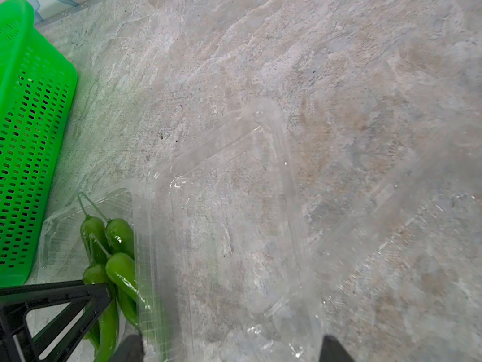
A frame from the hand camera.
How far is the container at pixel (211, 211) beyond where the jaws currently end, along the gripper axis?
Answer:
Depth-wise, along the approach, the container at pixel (211, 211) lies in front of the fingers by 17.8 cm.
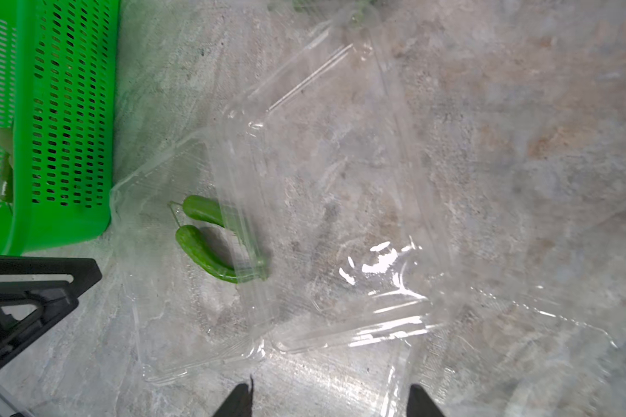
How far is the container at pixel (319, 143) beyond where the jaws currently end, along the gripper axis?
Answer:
Depth-wise, along the approach, the container at pixel (319, 143) lies in front of the fingers by 19.1 cm.
